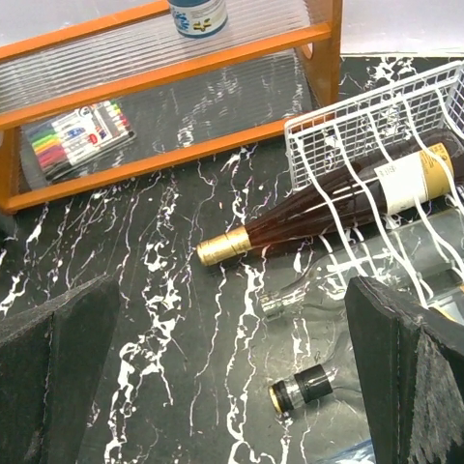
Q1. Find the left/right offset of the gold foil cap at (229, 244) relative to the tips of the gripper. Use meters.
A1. 0.019 m left

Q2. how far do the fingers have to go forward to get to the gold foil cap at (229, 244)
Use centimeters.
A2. about 22.2 cm

